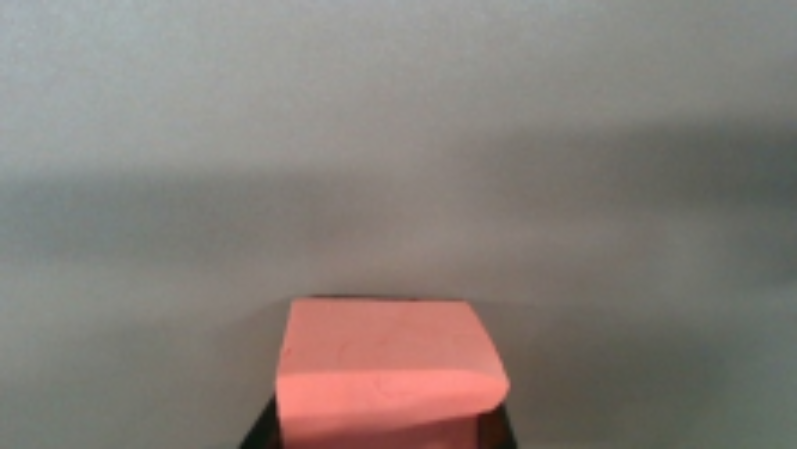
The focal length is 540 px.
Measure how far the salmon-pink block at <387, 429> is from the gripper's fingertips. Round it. 1 inch.
